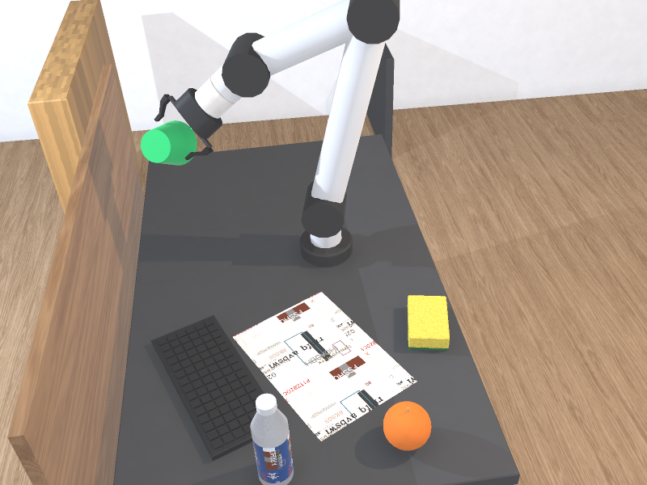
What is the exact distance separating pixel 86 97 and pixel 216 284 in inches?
42.12

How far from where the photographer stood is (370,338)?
4.357 feet

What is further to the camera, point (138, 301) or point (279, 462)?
point (138, 301)

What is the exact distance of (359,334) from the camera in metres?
1.337

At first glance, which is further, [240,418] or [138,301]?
[138,301]

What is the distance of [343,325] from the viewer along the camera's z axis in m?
1.357

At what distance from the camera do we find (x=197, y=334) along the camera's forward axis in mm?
1331

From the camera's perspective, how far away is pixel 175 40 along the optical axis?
10.233 feet

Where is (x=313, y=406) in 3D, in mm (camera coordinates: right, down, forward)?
(-18, 285, 1207)

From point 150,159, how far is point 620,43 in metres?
2.763

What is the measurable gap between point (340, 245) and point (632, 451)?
1.055m

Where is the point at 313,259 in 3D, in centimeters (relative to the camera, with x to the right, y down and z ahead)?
(-2.2, 3.5, 148.6)

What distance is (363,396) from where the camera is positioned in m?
1.221

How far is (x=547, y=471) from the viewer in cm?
185.3

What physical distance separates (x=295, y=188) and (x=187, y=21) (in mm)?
1667

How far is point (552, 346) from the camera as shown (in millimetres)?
2196

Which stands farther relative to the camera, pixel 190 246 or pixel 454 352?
pixel 190 246
